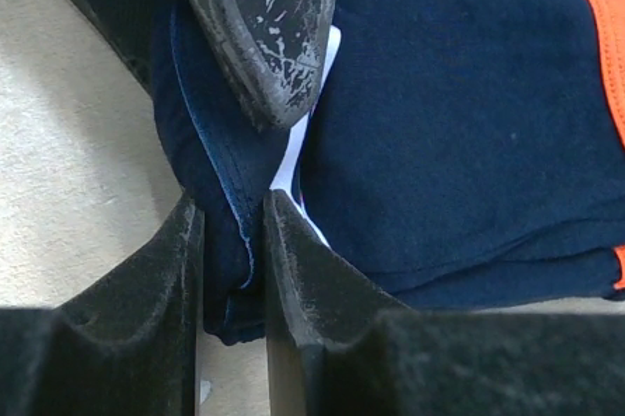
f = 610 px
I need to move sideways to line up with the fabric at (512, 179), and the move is 7.5 cm right.
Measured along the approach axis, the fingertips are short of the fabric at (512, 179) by 1.3 cm.
